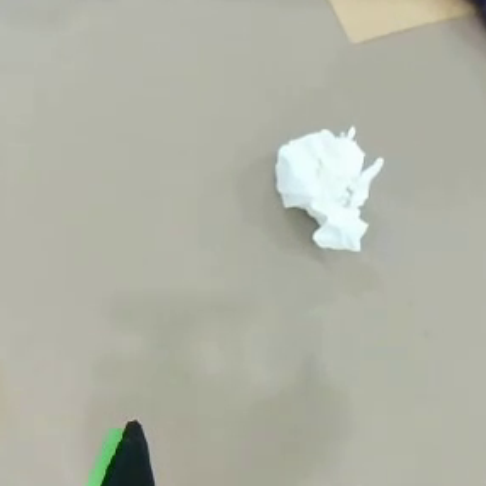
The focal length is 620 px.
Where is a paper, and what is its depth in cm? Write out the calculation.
Location: (323, 179)
Edge pixels: (276, 172), (367, 195)
Size in pixels = sqrt((367 - 276)^2 + (195 - 172)^2) = 94 px
True size ≈ 6.2 cm
Distance = focal length * true size / size in pixels = 620 * 6.2 / 94 = 40.9 cm
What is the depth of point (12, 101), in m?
0.384
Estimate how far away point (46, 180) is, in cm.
38.2
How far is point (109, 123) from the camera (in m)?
0.398
